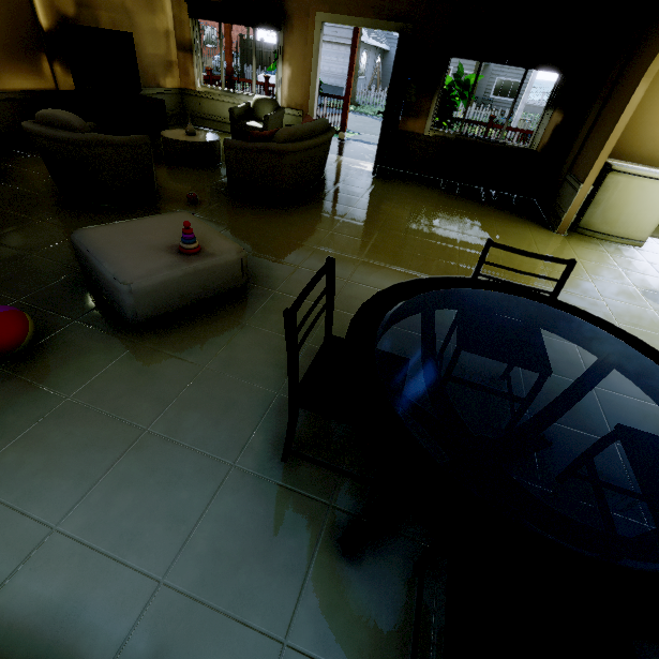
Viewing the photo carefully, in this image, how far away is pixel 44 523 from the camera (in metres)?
1.39

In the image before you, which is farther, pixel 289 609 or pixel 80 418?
pixel 80 418

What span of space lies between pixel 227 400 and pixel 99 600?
3.14 ft

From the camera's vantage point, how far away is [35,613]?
1.18m

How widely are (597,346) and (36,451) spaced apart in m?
2.66

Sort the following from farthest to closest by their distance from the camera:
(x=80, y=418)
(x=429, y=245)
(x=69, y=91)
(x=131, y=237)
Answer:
(x=69, y=91), (x=429, y=245), (x=131, y=237), (x=80, y=418)

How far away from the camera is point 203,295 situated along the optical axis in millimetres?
2539

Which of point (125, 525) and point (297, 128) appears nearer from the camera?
point (125, 525)

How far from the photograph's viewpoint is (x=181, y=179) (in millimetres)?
4827

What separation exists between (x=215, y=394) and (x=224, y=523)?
0.72 m

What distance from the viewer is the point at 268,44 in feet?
85.5

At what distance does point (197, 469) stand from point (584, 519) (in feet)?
6.20

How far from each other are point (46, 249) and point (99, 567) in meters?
2.80

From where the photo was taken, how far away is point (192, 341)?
2306 mm

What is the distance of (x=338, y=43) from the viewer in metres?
23.1

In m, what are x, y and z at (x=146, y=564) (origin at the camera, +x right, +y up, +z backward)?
(-0.70, -0.90, -1.33)

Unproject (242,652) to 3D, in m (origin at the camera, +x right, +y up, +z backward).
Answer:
(-0.29, -1.09, -1.17)

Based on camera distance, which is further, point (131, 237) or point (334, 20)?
point (334, 20)

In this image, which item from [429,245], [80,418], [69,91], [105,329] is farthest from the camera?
[69,91]

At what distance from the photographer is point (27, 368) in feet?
6.44

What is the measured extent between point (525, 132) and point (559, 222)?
3.80m

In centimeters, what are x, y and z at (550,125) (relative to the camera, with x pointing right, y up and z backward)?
(381, 352, -587)

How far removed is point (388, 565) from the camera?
4.69 feet
